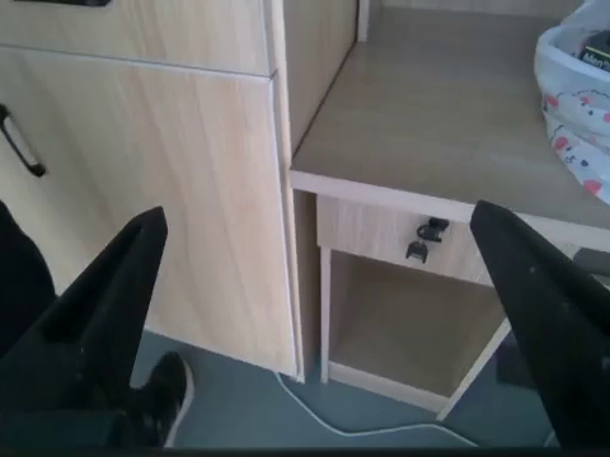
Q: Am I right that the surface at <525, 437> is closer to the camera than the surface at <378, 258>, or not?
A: nope
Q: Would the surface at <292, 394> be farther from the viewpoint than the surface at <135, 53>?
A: yep
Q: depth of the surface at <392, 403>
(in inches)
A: 38.4
